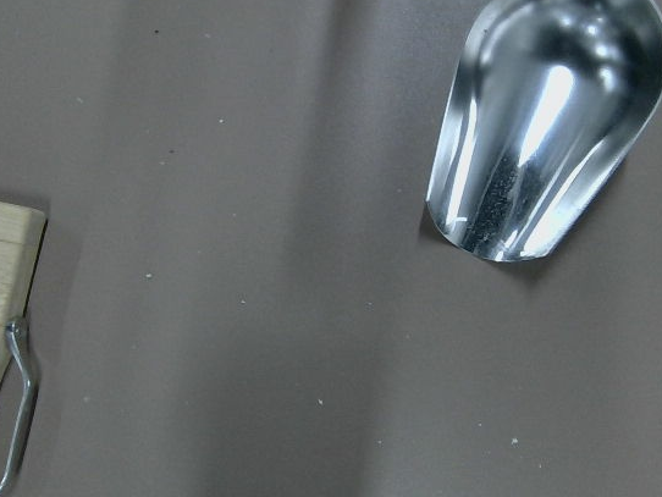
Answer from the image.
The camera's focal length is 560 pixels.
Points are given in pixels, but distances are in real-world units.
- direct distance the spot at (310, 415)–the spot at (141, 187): 161 mm
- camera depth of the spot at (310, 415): 307 mm
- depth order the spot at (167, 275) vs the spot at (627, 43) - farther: the spot at (167, 275)
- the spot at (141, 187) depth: 328 mm
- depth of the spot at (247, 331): 314 mm
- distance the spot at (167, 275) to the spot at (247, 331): 55 mm
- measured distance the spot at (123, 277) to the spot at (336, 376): 132 mm
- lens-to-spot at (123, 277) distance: 324 mm
